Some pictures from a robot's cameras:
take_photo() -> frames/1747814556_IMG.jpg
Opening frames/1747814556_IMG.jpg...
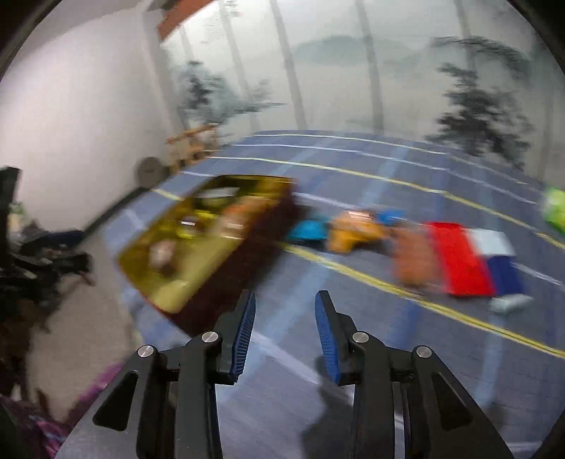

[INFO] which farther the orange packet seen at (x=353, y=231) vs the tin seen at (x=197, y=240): the tin
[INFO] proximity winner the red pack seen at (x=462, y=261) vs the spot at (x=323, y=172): the red pack seen at (x=462, y=261)
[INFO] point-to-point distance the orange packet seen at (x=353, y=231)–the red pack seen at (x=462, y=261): 13.2 centimeters
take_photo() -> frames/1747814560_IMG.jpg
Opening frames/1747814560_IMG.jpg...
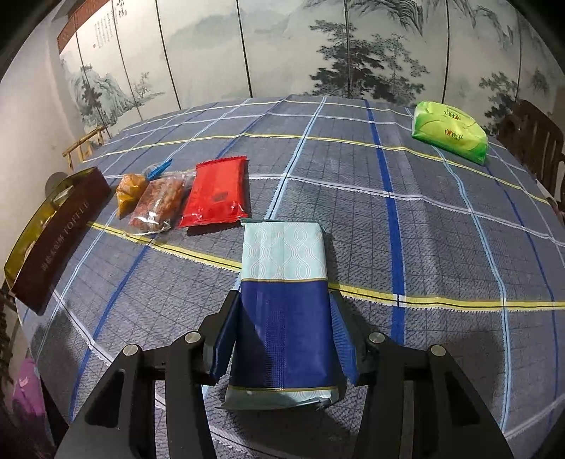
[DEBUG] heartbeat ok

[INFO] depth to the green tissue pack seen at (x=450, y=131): 22.5 centimeters
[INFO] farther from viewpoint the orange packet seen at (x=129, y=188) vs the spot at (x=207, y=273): the orange packet seen at (x=129, y=188)
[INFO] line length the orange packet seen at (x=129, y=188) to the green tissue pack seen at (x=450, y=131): 44.2 centimeters
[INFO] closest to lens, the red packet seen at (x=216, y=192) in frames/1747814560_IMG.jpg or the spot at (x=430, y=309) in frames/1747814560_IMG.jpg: the spot at (x=430, y=309) in frames/1747814560_IMG.jpg
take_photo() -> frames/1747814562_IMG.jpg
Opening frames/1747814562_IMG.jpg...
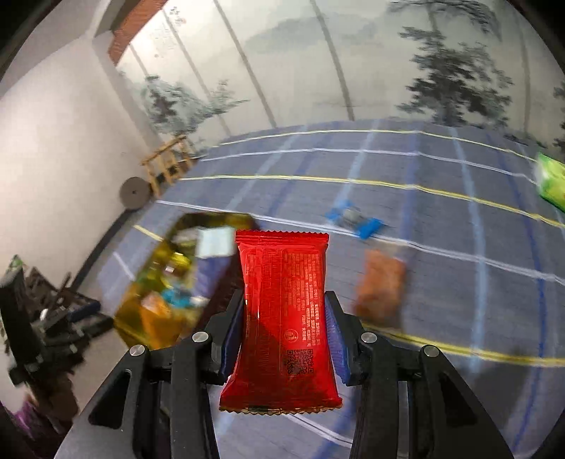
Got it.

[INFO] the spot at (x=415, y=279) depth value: 19.7 centimeters
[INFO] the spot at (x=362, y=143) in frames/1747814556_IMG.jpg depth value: 50.2 centimeters
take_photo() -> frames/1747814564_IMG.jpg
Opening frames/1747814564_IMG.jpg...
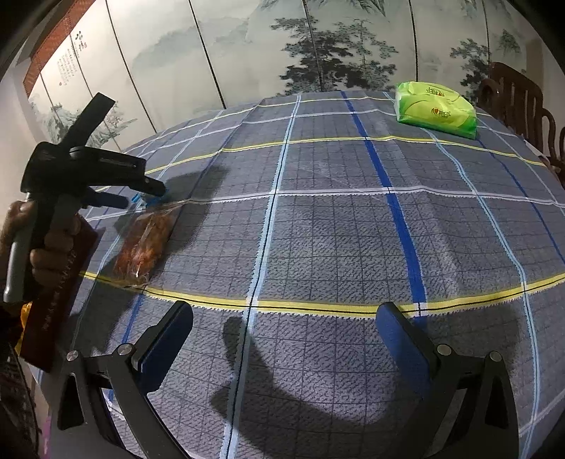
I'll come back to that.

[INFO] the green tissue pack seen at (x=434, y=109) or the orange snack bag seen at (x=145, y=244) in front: the orange snack bag
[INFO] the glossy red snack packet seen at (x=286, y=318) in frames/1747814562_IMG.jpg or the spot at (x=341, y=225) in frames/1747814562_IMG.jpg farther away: the spot at (x=341, y=225) in frames/1747814562_IMG.jpg
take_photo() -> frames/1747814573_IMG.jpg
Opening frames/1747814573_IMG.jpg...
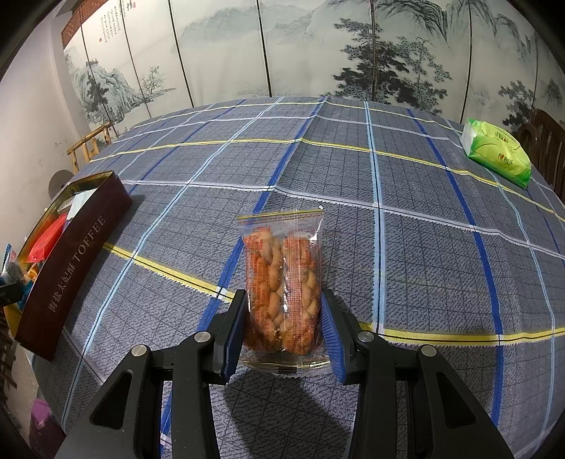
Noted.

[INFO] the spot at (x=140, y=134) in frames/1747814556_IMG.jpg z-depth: 232.2 centimeters
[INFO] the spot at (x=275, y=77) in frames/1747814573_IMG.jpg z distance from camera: 83.2 centimeters
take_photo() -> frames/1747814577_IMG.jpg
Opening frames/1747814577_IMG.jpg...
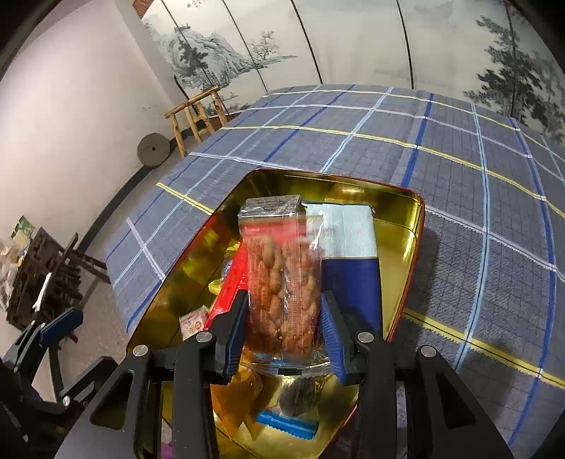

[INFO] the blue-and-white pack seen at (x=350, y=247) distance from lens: 15.2 centimeters
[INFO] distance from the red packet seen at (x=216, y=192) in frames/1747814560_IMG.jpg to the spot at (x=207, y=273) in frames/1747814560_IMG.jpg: 8.1 centimeters
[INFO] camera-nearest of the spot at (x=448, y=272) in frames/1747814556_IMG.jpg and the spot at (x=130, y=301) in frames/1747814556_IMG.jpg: the spot at (x=448, y=272) in frames/1747814556_IMG.jpg
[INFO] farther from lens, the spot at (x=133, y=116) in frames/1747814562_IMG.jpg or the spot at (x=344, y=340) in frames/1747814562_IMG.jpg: the spot at (x=133, y=116) in frames/1747814562_IMG.jpg
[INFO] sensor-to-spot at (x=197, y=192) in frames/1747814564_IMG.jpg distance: 23.4 centimeters
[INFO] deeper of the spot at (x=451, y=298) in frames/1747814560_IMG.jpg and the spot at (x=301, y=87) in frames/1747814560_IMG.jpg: the spot at (x=301, y=87) in frames/1747814560_IMG.jpg
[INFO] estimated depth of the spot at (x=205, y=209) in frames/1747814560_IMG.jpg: 17.9 centimeters
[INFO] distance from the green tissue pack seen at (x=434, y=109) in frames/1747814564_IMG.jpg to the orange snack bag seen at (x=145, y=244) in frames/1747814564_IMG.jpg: 39.4 centimeters
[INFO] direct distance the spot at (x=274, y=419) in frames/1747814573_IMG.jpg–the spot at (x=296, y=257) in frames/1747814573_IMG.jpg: 9.3 centimeters
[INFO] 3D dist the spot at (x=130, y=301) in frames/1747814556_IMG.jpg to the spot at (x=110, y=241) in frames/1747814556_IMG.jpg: 25.4 centimeters
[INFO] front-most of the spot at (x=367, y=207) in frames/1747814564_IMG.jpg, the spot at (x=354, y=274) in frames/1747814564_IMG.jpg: the spot at (x=354, y=274) in frames/1747814564_IMG.jpg
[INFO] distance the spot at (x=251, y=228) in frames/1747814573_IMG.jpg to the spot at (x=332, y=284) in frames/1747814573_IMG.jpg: 6.4 centimeters
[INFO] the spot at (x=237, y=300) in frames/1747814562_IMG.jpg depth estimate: 10.1 centimeters
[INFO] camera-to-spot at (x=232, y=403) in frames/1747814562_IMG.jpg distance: 7.3 centimeters
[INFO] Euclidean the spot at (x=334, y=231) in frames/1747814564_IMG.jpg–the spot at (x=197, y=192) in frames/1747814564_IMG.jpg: 16.4 centimeters
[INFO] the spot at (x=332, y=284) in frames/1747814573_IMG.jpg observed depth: 13.5 centimeters
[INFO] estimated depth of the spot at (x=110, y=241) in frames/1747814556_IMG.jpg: 38.8 centimeters
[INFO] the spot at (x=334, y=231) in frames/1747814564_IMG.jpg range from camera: 15.7 centimeters
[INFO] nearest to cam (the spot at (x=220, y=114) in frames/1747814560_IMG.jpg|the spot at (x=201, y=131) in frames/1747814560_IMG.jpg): the spot at (x=201, y=131) in frames/1747814560_IMG.jpg
